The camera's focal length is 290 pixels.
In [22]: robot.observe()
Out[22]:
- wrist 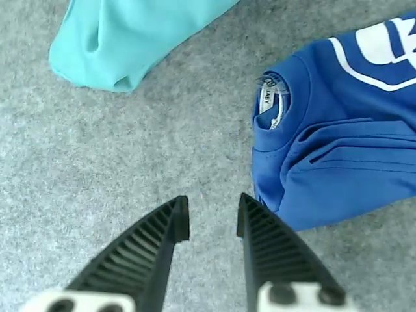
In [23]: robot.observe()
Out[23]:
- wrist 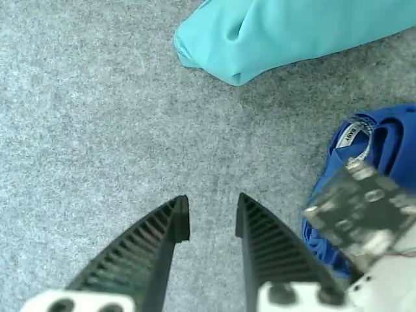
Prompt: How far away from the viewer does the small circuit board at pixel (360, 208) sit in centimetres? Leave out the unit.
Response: 14

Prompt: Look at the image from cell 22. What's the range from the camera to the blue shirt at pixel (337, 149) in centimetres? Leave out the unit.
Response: 21

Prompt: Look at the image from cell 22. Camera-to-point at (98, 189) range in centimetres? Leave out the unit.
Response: 26

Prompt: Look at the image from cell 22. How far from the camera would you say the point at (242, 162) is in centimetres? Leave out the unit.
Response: 25

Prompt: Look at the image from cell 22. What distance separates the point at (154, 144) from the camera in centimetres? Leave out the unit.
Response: 25

